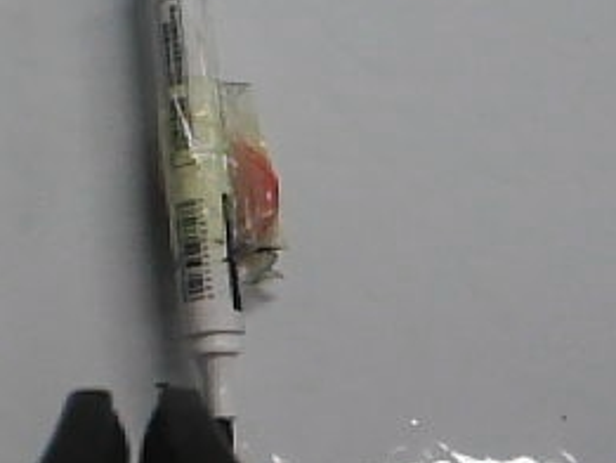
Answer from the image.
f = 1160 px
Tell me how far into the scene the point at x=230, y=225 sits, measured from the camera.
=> approximately 0.273 metres
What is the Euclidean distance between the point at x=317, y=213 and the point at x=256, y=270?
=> approximately 0.026 metres
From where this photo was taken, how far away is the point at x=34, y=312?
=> approximately 0.283 metres
